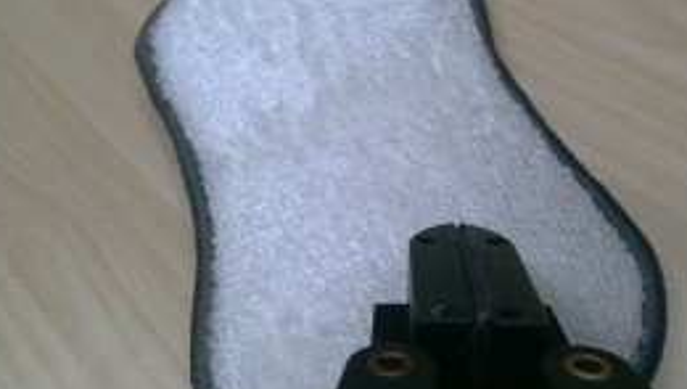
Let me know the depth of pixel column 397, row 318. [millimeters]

86

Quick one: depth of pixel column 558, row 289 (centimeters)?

10.2

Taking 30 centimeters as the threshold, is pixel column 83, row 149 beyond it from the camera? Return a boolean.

False

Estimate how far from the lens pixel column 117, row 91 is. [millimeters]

183

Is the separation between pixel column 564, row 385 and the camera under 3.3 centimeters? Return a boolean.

False

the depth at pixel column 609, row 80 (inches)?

6.0

